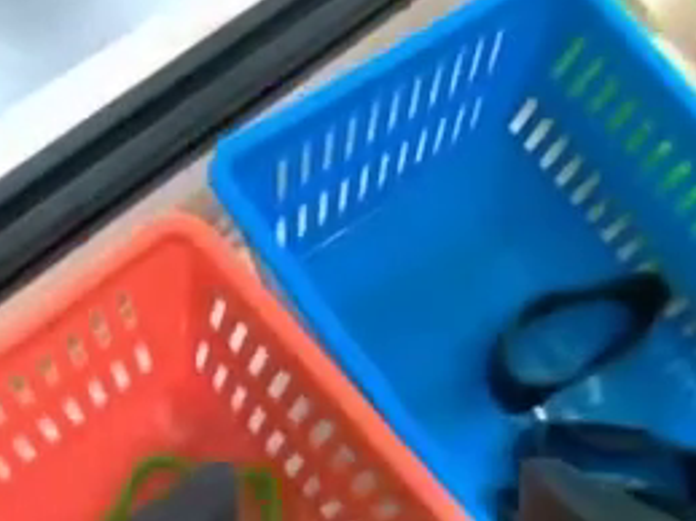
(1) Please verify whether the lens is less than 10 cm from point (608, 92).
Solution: No
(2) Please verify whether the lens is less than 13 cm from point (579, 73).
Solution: No
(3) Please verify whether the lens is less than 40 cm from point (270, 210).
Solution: Yes
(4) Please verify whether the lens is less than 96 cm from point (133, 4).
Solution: No
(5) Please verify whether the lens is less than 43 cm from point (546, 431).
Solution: Yes
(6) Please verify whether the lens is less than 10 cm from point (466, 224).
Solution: No
